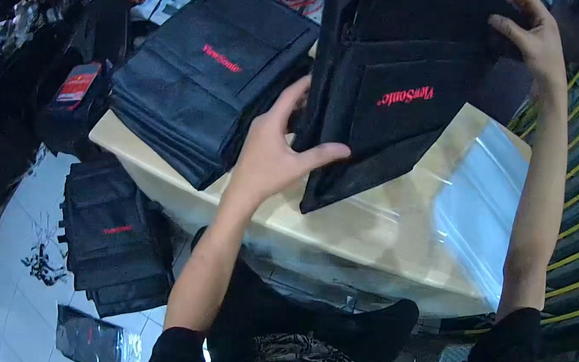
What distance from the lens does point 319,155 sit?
0.813ft

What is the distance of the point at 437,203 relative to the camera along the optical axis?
1.516 ft

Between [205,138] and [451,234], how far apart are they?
1.573 ft

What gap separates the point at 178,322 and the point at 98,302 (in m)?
0.534

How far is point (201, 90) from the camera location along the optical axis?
0.400 m

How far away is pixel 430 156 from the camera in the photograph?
52.9 centimetres

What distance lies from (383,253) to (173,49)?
1.721 ft

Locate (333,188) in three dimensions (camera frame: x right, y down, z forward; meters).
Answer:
(0.056, 0.009, 0.337)

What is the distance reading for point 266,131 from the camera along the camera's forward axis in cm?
25.2

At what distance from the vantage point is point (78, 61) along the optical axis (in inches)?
38.18

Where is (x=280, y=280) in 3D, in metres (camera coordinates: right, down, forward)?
(-0.033, 0.422, 1.057)

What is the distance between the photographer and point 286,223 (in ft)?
1.376

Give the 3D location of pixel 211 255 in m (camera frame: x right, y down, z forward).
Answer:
(-0.086, 0.084, 0.278)

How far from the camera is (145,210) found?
26.88 inches

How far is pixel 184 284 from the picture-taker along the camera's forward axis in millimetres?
280
